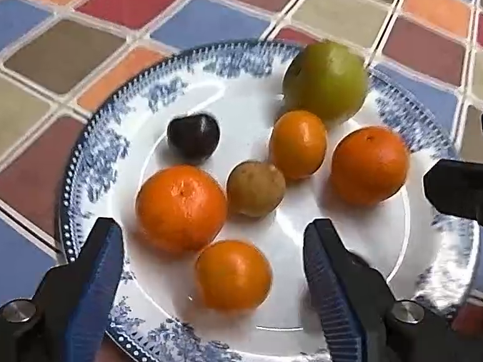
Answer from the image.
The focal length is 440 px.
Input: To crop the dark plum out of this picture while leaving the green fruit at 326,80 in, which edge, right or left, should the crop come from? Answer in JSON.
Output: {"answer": "left"}
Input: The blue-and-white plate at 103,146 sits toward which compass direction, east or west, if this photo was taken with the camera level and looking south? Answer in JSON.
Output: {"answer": "east"}
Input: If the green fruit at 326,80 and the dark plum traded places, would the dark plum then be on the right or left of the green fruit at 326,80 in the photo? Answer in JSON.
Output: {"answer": "right"}
